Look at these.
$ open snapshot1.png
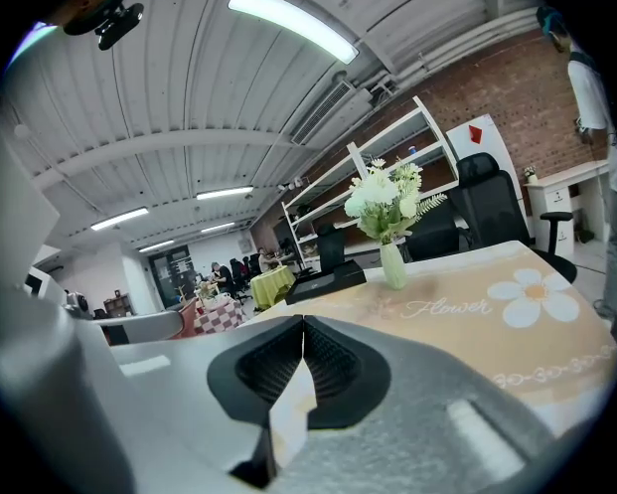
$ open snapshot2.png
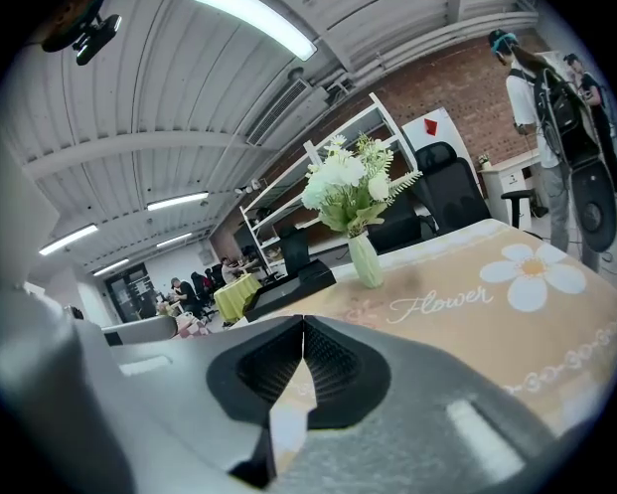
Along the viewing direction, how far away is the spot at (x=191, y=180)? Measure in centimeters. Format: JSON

{"result_cm": 243}

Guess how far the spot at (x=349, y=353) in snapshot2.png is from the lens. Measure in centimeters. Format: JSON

{"result_cm": 7}

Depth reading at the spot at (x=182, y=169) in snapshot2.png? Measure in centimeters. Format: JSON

{"result_cm": 199}

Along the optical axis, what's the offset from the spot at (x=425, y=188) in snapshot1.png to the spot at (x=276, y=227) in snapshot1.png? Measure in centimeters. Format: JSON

{"result_cm": 264}

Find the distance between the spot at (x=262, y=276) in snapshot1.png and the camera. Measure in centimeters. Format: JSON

{"result_cm": 205}

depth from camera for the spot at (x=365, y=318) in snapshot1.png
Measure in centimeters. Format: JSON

{"result_cm": 31}

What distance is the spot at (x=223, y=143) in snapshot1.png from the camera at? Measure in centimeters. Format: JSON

{"result_cm": 170}

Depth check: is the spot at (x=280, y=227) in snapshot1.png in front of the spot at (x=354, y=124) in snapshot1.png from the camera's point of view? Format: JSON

{"result": false}

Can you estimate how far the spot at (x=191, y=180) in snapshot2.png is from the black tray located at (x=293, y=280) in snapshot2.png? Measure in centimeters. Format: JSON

{"result_cm": 330}

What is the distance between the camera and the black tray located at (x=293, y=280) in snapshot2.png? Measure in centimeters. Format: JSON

{"result_cm": 63}

